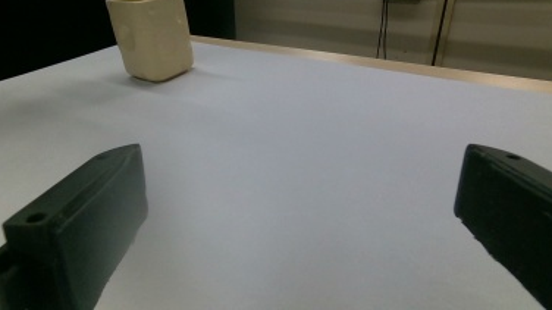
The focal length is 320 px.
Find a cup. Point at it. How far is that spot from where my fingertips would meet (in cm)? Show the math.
Where the fingertips would meet: at (296, 151), depth ≈ 11.2 cm
Cup: at (147, 12), depth ≈ 39.5 cm
Forward = object depth − fingertip depth = 39.5 − 11.2 = 28.3 cm
Right of the fingertips ≈ -16.2 cm
Down from the fingertips ≈ -15.6 cm
Total distance = √(forward² + right² + down²) = √(28.3² + (-16.2)² + (-15.6)²) = 36.1 cm
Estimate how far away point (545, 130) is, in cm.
28.7
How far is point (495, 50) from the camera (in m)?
1.273
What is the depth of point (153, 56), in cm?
42.3
